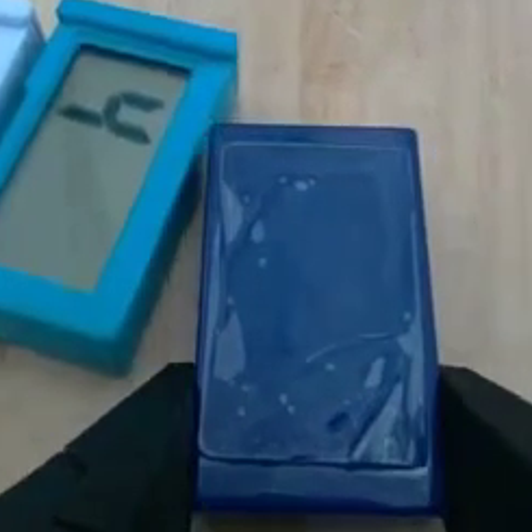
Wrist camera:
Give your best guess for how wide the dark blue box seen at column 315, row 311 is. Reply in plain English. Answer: The dark blue box seen at column 315, row 311 is approximately 33 millimetres in width.
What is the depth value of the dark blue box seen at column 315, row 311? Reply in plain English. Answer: The depth of the dark blue box seen at column 315, row 311 is 100 millimetres.
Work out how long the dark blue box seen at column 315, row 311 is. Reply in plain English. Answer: A ruler laid along the dark blue box seen at column 315, row 311 would read about 59 millimetres.
